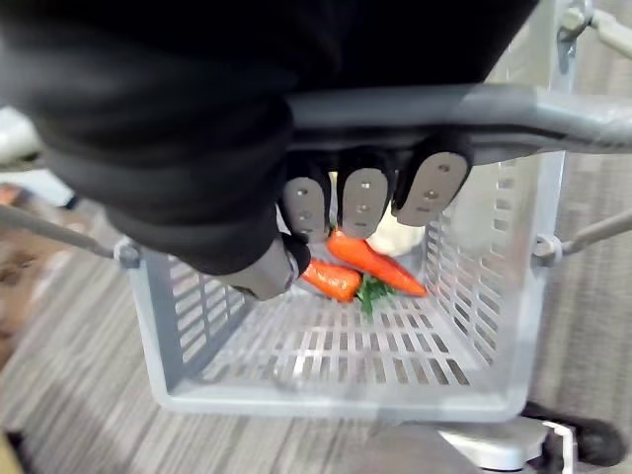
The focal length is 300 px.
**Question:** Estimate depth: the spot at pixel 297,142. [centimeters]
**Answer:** 8.1 cm

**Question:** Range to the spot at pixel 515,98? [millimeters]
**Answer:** 67 mm

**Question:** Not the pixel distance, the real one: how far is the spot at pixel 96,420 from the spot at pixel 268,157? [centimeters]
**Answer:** 90.8 cm

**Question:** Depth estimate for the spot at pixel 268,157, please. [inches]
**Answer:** 2.5 in

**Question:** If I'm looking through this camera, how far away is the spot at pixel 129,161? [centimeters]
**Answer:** 5.2 cm

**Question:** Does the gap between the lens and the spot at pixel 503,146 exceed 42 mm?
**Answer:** Yes

